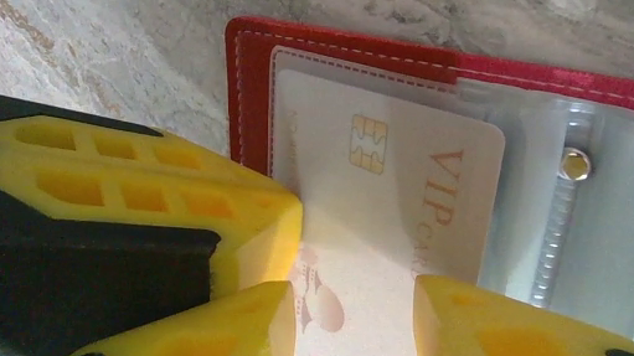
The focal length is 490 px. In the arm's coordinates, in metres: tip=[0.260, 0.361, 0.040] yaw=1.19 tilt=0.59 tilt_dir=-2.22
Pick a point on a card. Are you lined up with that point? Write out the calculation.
Card: at (385, 192)
Spot straight below the gripper: (391, 262)
Error right in the image ≈ -0.002 m
Error up in the image ≈ 0.016 m
Image right, in the arm's axes = (cos(yaw), sin(yaw)) = (cos(1.19), sin(1.19)) = (0.372, 0.928)
Image up, in the arm's axes = (-sin(yaw), cos(yaw)) = (-0.928, 0.372)
Move = error right × image right + error up × image up = -0.002 × (0.372, 0.928) + 0.016 × (-0.928, 0.372) = (-0.016, 0.004) m
Goal = tip + move = (0.260, 0.361) + (-0.016, 0.004) = (0.244, 0.365) m
Distance to move = √((-0.016)² + 0.004²) = 0.016 m
Lined up (within 0.02 m)? 0.016 < 0.02, so yes
